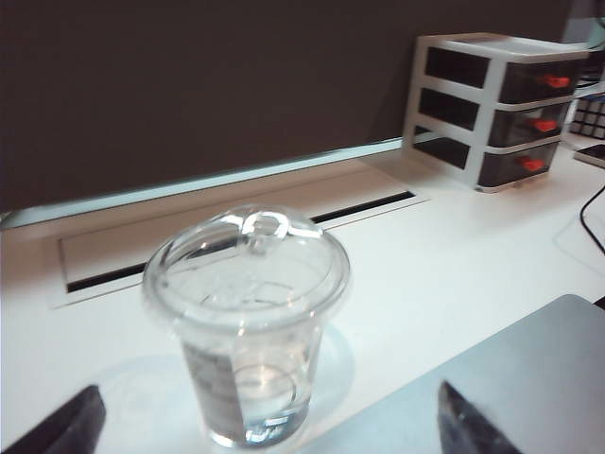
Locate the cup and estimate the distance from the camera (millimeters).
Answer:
[249,322], 174 millimeters

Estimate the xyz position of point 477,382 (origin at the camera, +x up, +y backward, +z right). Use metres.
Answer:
(-0.089, -0.248, 0.096)

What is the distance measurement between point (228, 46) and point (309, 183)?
184 mm

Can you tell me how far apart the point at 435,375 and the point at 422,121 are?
0.41 metres

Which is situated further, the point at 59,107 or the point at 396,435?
the point at 59,107

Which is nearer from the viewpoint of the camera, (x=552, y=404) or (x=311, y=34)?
(x=552, y=404)

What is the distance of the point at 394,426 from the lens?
223mm

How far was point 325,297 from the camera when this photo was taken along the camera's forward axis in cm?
19.0

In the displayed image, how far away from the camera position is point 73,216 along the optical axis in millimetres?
459

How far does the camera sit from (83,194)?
44.3cm

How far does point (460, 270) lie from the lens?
38.4cm

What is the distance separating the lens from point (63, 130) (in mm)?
405

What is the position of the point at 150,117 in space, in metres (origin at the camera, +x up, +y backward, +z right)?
(0.112, -0.437, -0.162)

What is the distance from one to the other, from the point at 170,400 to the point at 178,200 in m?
0.28

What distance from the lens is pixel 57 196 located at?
431 millimetres

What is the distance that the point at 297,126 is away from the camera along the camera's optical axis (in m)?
0.53

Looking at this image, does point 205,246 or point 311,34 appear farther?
point 311,34

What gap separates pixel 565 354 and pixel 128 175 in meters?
0.42
